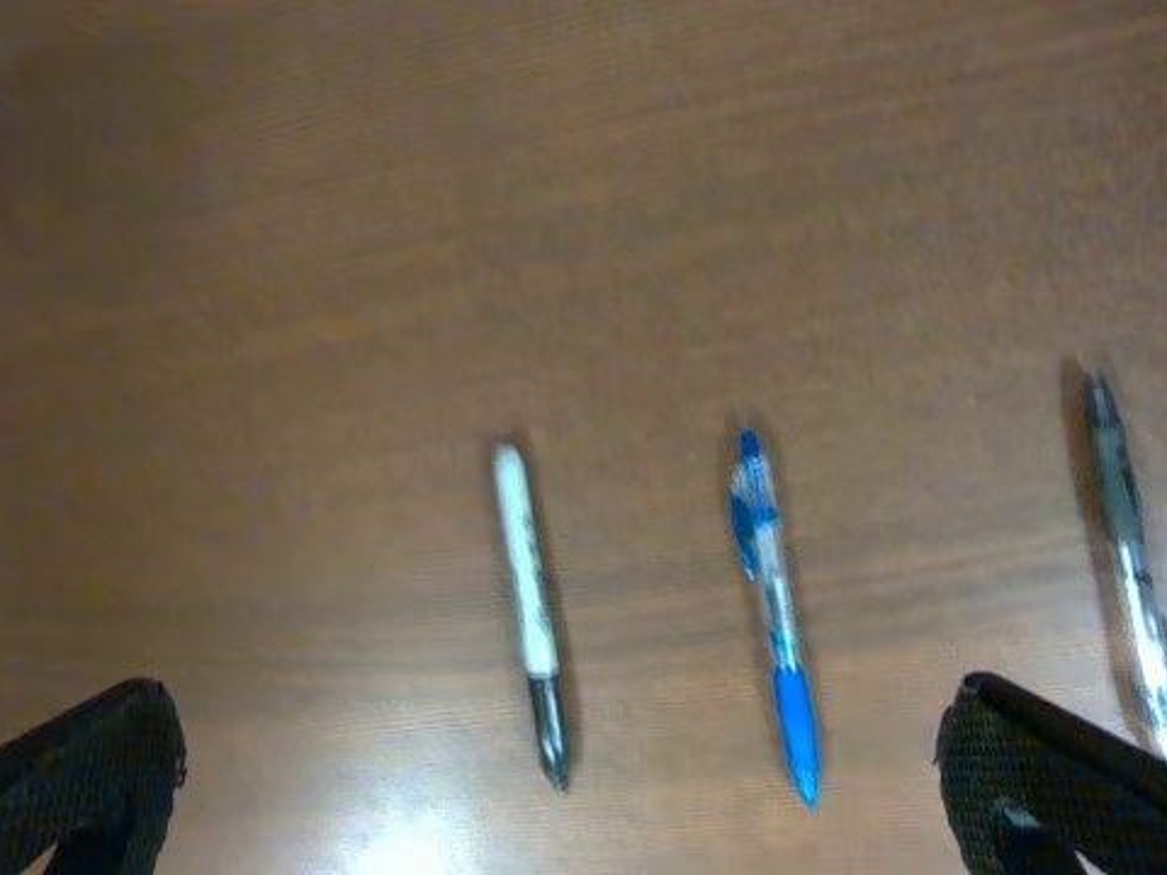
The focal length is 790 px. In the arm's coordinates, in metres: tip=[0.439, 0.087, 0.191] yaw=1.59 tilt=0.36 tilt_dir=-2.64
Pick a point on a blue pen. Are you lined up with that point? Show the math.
Blue pen: at (754, 511)
Spot straight below the gripper: (662, 460)
Gap right in the image ≈ 0.033 m
Gap up in the image ≈ -0.016 m
Image right, in the arm's axes = (cos(yaw), sin(yaw)) = (cos(1.59), sin(1.59)) = (-0.019, 1.000)
Image up, in the arm's axes = (-sin(yaw), cos(yaw)) = (-1.000, -0.019)
Move = gap right * image right + gap up * image up = 0.033 * (-0.019, 1.000) + (-0.016) * (-1.000, -0.019) = (0.015, 0.033) m
Goal = tip + move = (0.439, 0.087) + (0.015, 0.033) = (0.454, 0.120) m
Distance to move = sqrt(0.015^2 + 0.033^2) = 0.036 m
Lined up (within 0.02 m)? 0.036 >= 0.02, so no
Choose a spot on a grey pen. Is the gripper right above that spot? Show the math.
Grey pen: at (533, 611)
Spot straight below the gripper: (662, 460)
Gap right in the image ≈ -0.046 m
Gap up in the image ≈ -0.057 m
Image right, in the arm's axes = (cos(yaw), sin(yaw)) = (cos(1.59), sin(1.59)) = (-0.019, 1.000)
Image up, in the arm's axes = (-sin(yaw), cos(yaw)) = (-1.000, -0.019)
Move = gap right * image right + gap up * image up = -0.046 * (-0.019, 1.000) + (-0.057) * (-1.000, -0.019) = (0.058, -0.045) m
Goal = tip + move = (0.439, 0.087) + (0.058, -0.045) = (0.497, 0.042) m
Distance to move = sqrt(0.058^2 + (-0.045)^2) = 0.073 m
Lined up (within 0.02 m)? 0.073 >= 0.02, so no
